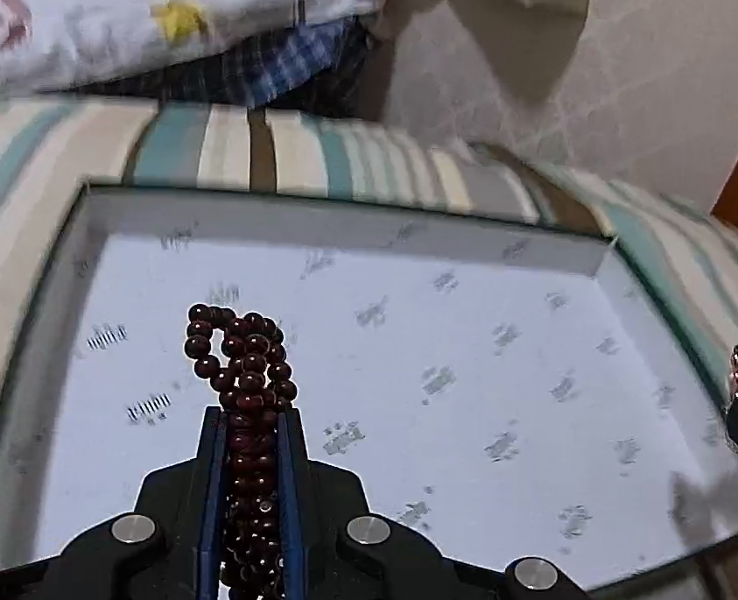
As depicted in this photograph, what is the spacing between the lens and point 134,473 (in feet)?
0.563

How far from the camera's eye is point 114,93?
59.4 cm

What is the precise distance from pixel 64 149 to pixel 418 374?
0.274m

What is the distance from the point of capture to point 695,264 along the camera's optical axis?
43.0cm

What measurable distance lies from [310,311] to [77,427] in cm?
12.2

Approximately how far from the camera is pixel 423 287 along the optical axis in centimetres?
29.5

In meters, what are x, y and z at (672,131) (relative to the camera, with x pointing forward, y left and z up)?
(0.779, -0.528, 0.271)

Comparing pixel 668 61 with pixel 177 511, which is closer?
pixel 177 511

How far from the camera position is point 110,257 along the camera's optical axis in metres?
0.248

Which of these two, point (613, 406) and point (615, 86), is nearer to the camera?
point (613, 406)

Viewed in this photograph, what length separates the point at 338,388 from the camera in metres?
0.228

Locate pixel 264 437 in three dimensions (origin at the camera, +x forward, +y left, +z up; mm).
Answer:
(114, 22, -30)

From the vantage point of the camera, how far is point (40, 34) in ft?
1.623

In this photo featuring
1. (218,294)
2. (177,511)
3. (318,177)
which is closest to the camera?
(177,511)

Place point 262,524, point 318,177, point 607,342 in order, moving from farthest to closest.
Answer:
point 318,177, point 607,342, point 262,524

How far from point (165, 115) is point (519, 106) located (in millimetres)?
701

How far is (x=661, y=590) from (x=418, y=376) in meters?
0.157

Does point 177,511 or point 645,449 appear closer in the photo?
point 177,511

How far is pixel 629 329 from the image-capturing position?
318 millimetres

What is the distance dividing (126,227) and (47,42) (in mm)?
429

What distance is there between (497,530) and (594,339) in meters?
0.152

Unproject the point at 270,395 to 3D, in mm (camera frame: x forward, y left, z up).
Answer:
(123, 23, -22)

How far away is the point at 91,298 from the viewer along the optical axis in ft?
0.737
